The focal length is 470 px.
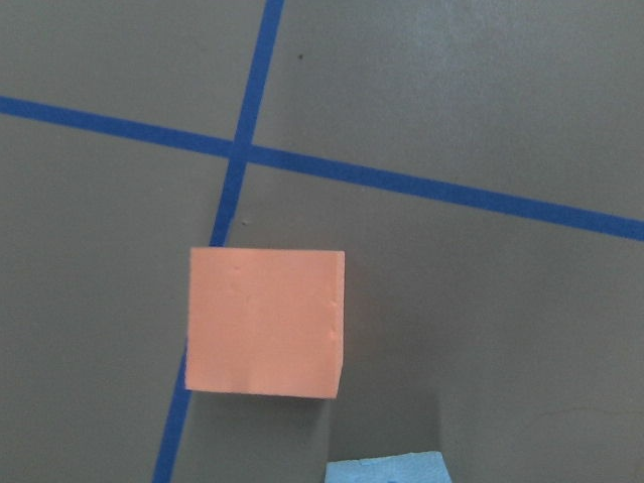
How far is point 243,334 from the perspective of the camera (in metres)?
0.194

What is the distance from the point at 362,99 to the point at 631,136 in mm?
138

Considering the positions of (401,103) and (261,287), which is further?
(401,103)

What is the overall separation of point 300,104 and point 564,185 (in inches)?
5.65

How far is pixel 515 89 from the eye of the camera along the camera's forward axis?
0.240 metres

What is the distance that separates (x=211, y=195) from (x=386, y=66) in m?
0.117

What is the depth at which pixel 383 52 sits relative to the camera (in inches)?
9.73

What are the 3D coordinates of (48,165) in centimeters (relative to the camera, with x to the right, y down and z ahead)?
(-15.5, -4.3, 26.4)

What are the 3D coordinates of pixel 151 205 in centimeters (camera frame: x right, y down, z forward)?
(-9.4, -2.0, 25.7)

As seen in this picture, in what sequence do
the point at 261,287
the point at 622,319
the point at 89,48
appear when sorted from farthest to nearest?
the point at 89,48 > the point at 622,319 > the point at 261,287

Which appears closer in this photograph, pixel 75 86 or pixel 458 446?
pixel 458 446

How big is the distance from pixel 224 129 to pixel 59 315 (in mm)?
140

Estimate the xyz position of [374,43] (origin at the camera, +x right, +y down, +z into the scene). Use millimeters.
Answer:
(28, -106, 248)

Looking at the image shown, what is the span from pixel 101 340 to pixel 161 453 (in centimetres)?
7.1

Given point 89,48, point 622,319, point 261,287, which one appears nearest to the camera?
point 261,287

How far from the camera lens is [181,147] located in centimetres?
25.6

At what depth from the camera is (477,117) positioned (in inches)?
9.53

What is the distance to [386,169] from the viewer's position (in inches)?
9.69

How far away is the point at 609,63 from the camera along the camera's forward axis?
0.774ft

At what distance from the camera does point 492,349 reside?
0.787 ft

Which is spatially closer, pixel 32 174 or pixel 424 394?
pixel 424 394

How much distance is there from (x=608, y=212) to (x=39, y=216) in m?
0.307

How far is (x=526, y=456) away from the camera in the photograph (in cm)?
23.8
